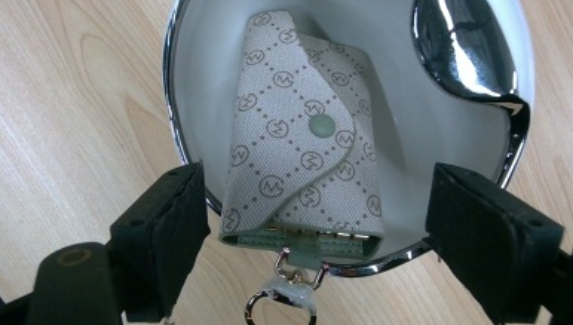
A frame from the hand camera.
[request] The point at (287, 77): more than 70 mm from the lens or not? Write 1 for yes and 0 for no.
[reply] 1
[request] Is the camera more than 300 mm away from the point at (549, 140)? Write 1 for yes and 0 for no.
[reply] 0
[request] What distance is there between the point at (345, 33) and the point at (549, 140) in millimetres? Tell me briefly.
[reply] 169 mm
